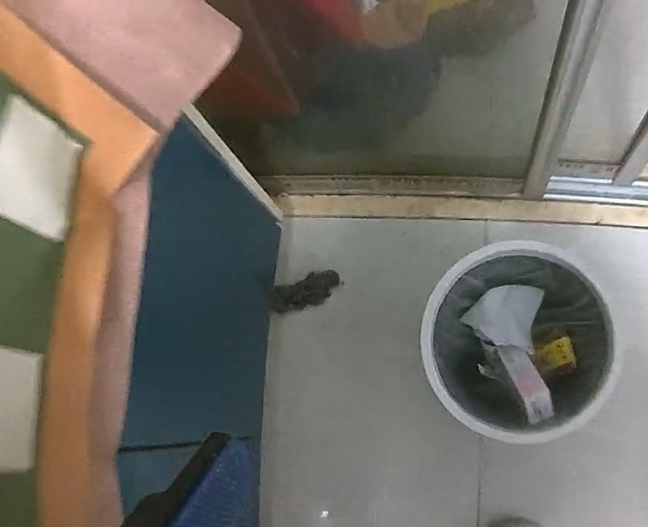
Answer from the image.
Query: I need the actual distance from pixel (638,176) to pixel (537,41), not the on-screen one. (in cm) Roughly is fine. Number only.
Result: 42
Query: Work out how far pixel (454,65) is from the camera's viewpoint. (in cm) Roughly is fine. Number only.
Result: 60
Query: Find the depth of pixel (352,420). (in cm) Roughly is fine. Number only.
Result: 85
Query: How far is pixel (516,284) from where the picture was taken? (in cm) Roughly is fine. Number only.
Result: 71
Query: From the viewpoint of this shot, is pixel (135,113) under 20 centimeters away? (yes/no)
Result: no
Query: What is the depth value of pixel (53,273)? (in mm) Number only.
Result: 322
